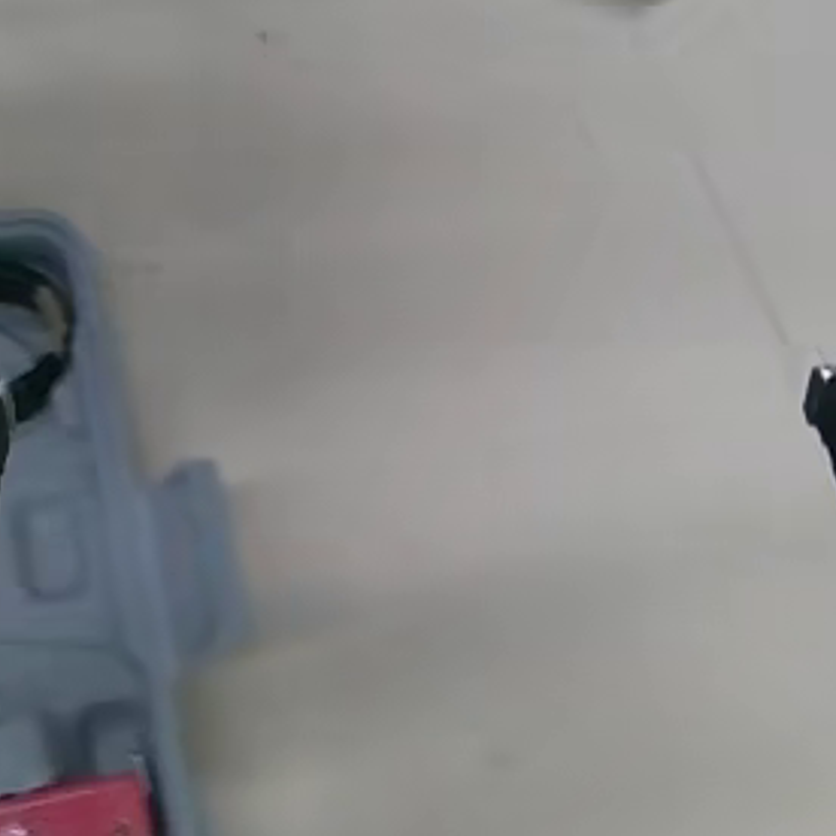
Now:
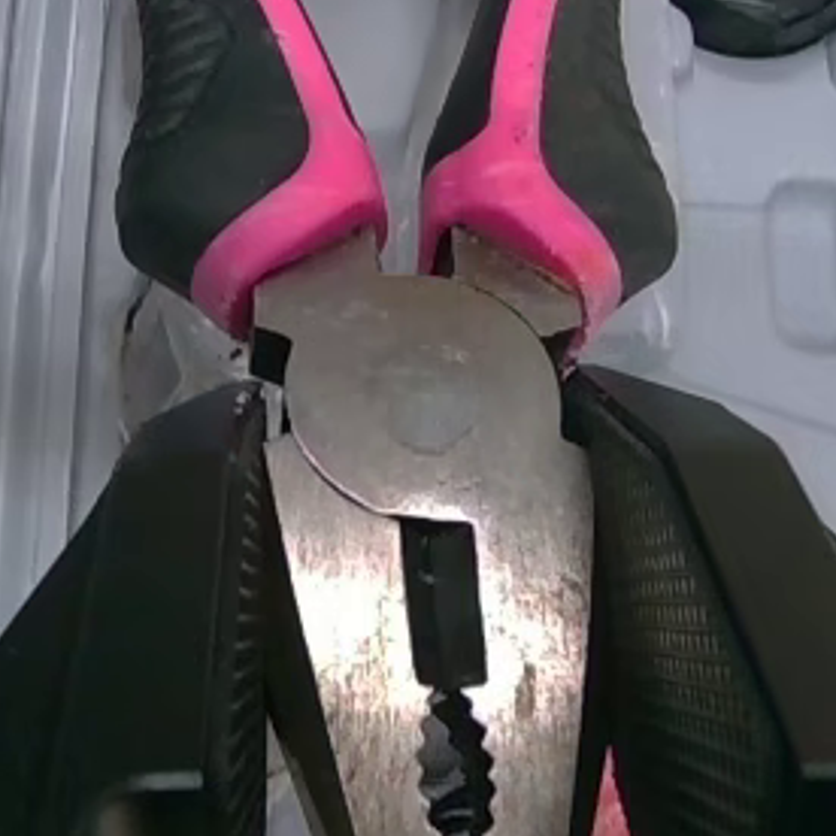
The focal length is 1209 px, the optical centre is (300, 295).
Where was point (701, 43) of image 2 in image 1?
out of view
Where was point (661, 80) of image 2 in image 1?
out of view
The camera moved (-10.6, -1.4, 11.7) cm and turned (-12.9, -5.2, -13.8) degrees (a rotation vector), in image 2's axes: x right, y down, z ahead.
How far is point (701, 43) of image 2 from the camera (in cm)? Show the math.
Match in image 1: out of view, so can't triangulate
Estimated depth ≈ 16.3 cm
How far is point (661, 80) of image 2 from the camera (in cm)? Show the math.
Match in image 1: out of view, so can't triangulate
Estimated depth ≈ 15.5 cm
